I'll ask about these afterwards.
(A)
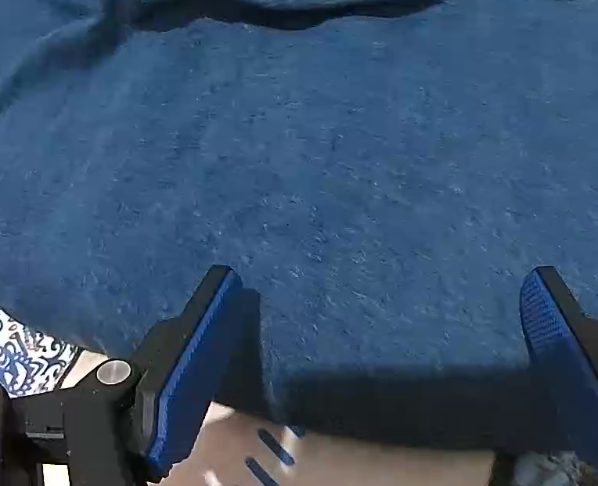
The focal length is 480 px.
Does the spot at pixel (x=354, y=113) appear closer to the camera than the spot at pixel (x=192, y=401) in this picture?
no
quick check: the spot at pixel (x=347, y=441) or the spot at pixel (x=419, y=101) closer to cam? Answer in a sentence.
Of the spot at pixel (x=419, y=101) and the spot at pixel (x=347, y=441), the one nearer the lens is the spot at pixel (x=347, y=441).
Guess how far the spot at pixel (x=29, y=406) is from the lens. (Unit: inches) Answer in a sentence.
The range from the camera to the spot at pixel (x=29, y=406) is 3.1 inches.
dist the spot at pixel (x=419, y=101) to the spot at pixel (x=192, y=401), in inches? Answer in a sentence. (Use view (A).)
The straight-line distance between the spot at pixel (x=419, y=101) and the spot at pixel (x=192, y=401) is 5.0 inches.
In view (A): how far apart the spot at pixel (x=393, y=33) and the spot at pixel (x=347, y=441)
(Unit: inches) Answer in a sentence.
The real-world distance between the spot at pixel (x=393, y=33) and the spot at pixel (x=347, y=441) is approximately 6.0 inches.
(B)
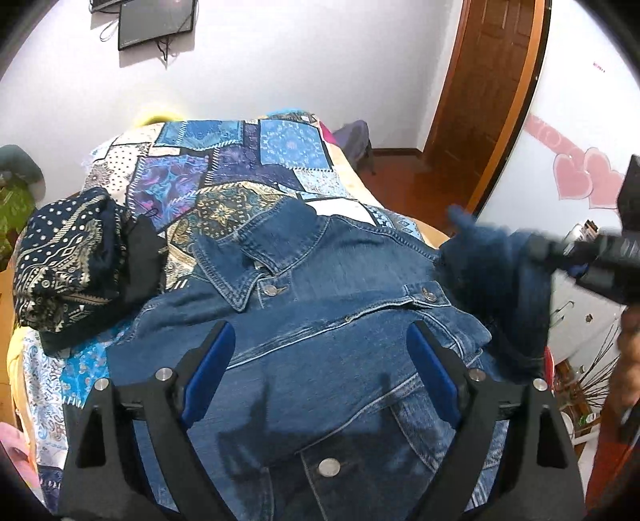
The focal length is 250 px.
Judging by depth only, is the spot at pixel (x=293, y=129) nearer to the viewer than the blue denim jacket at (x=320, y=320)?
no
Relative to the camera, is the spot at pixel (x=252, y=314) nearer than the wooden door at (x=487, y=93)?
yes
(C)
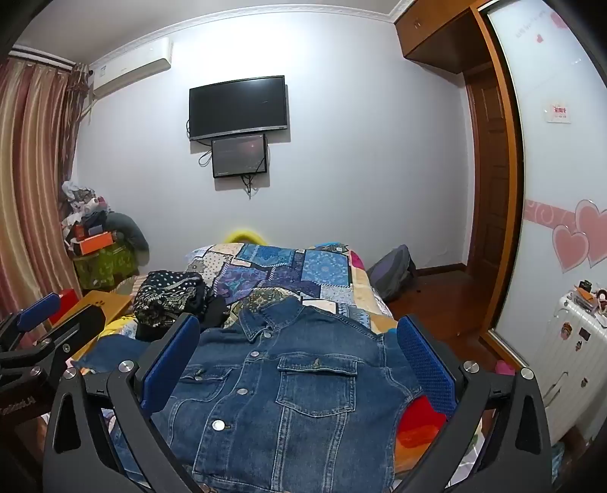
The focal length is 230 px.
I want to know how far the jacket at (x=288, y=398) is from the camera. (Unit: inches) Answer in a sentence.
The jacket at (x=288, y=398) has a depth from the camera of 11.2 inches.
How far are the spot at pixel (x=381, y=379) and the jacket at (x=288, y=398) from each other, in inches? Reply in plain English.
Straight-line distance, the spot at pixel (x=381, y=379) to the jacket at (x=288, y=398): 6.2 inches.
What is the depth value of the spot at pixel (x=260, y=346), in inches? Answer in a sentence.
The spot at pixel (x=260, y=346) appears at a camera distance of 18.6 inches.
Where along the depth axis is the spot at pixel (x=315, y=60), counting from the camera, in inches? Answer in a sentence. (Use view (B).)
Seen from the camera, the spot at pixel (x=315, y=60) lies at a depth of 44.1 inches.
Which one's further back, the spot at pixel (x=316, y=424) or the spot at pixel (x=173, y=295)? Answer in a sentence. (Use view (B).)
Depth comparison of the spot at pixel (x=316, y=424) and the spot at pixel (x=173, y=295): the farther is the spot at pixel (x=173, y=295).
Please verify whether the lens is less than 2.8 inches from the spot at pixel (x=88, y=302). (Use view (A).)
no
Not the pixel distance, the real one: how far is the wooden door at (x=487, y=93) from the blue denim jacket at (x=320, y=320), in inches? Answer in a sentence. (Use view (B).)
The distance of the wooden door at (x=487, y=93) from the blue denim jacket at (x=320, y=320) is about 79.9 inches.
